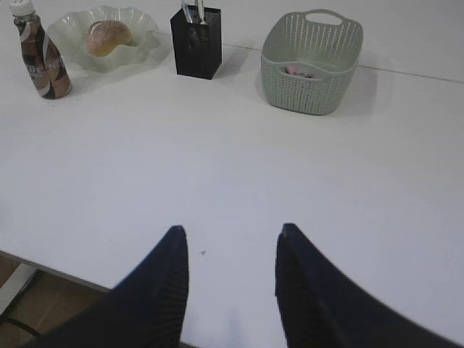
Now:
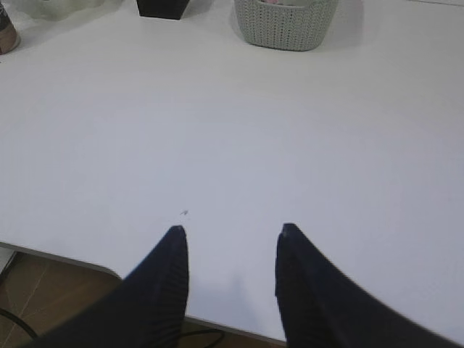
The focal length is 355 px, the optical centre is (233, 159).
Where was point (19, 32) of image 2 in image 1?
[71, 80]
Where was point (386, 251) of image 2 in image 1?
hidden
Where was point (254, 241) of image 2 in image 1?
[263, 287]
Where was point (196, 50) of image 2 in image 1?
[223, 107]
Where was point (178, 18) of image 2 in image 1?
[210, 78]
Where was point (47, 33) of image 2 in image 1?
[95, 83]
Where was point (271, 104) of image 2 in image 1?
[287, 162]
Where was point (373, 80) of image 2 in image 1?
[381, 147]
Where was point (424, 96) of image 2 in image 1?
[428, 166]
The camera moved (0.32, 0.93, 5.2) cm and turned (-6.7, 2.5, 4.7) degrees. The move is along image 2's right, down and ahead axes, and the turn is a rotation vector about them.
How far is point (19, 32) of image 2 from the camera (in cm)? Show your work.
In image 1: (71, 80)
Lens distortion: small
With the camera's turn undone = (71, 80) rotated by (6.7, -2.5, -4.7) degrees = (38, 48)
Disparity in x = 38 - 19 = 19 px
Pixels from centre = 38 - 233 = -195 px
Depth = (focal length * move right - pixels from centre * move ahead) / disparity = (355 * 0.32 - (-195) * 5.2) / 19 = (113.6 - (-1014)) / 19 = 1127.6 / 19 = 59.3 cm
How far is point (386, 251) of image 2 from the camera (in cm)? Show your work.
In image 1: hidden, so can't triangulate
Estimated depth: about 34.2 cm
